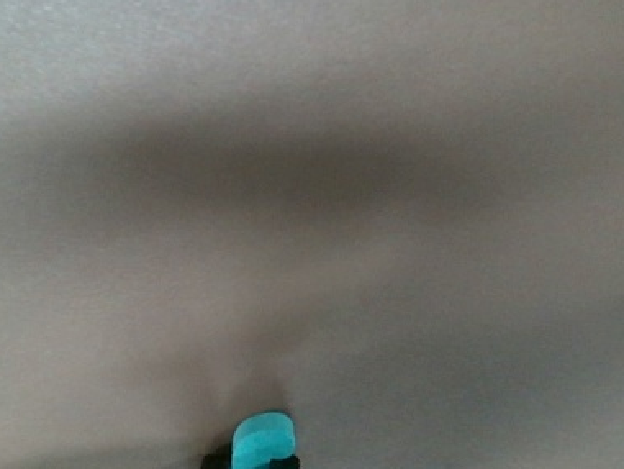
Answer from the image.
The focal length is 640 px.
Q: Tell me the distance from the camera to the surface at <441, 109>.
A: 14.3 cm
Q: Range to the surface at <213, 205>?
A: 14.0 cm
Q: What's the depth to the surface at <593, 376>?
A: 16.8 cm
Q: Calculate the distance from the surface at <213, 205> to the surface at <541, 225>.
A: 7.8 cm
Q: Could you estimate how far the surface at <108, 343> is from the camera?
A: 14.4 cm
